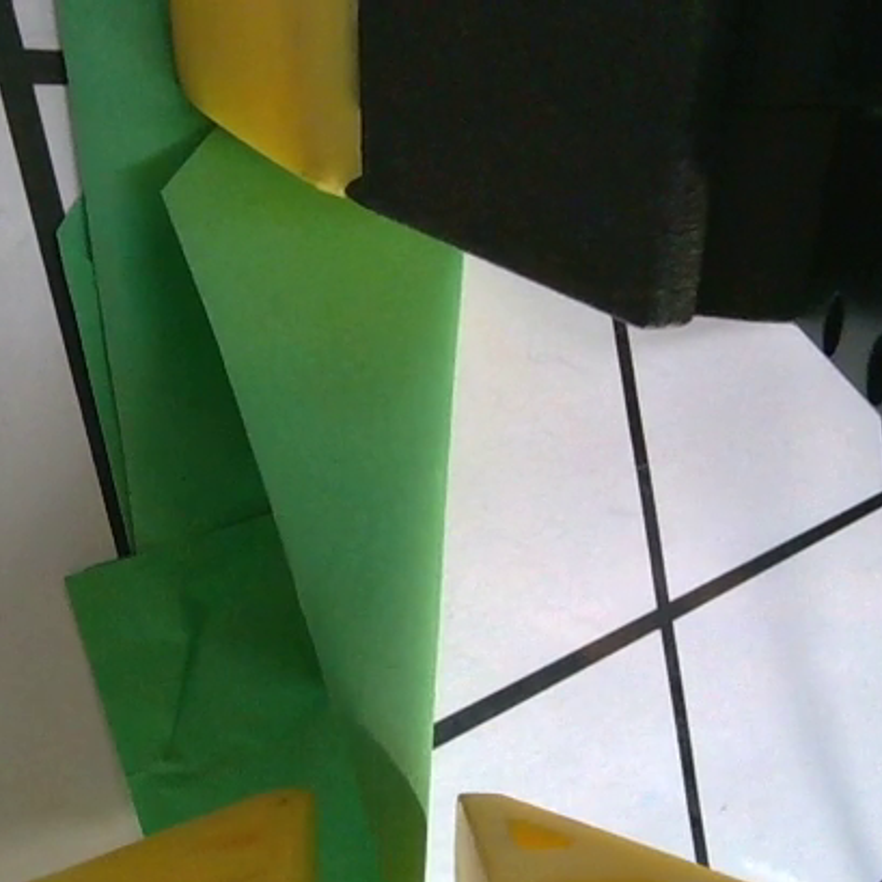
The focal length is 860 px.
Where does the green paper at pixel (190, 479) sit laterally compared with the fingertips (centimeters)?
About 2.5cm to the left, I think.
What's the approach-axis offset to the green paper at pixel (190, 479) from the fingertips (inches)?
Around 1.3in to go.
